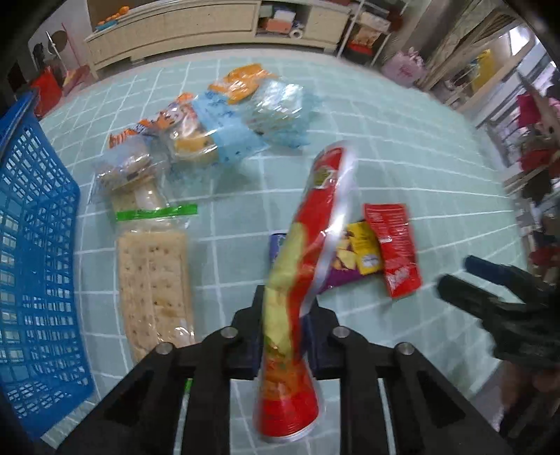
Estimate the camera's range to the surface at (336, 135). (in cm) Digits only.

22.4

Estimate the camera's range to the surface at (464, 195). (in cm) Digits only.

25.0

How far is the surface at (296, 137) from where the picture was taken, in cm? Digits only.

21.1

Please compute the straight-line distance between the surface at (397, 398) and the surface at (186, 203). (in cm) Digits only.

18.9

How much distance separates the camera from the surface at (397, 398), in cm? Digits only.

4.8

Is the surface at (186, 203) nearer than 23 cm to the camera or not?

Yes.

